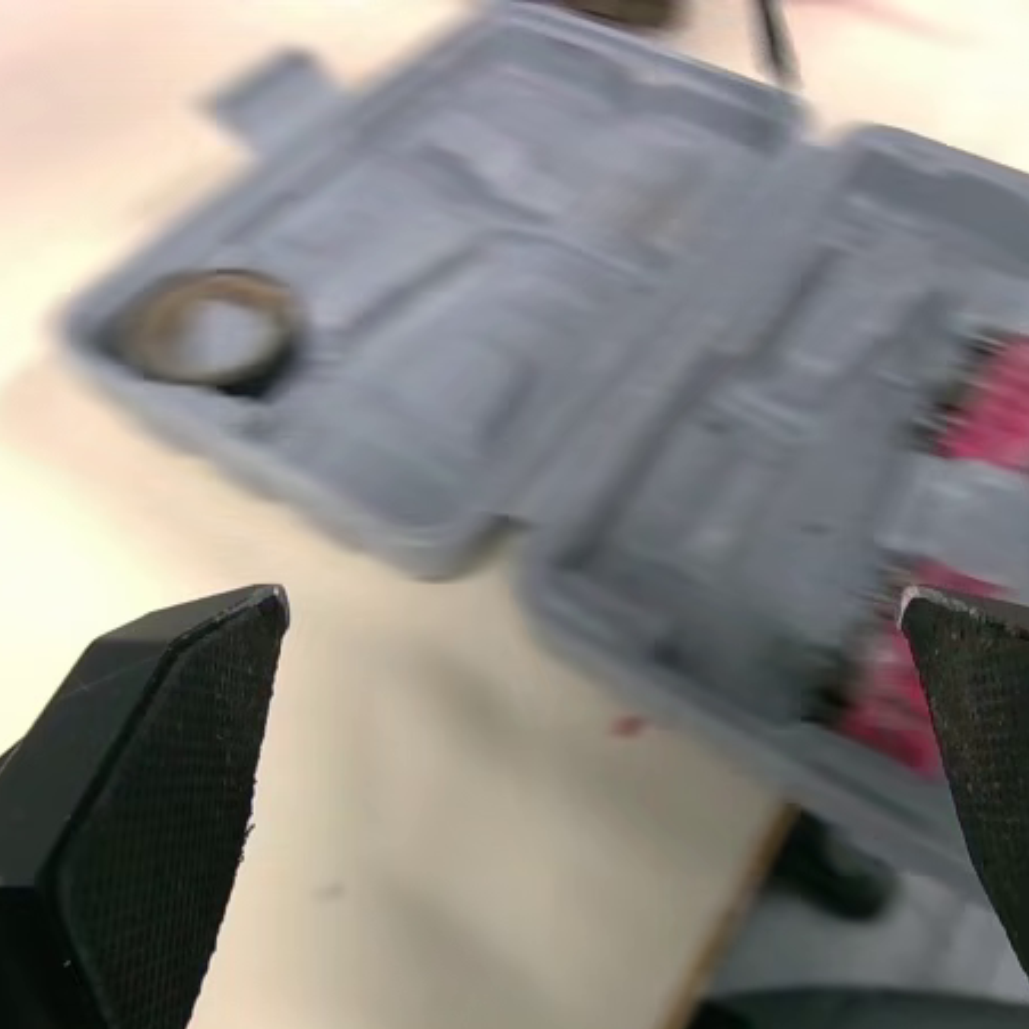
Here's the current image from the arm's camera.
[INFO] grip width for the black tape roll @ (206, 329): 4.6cm
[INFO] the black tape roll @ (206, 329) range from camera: 22.7cm
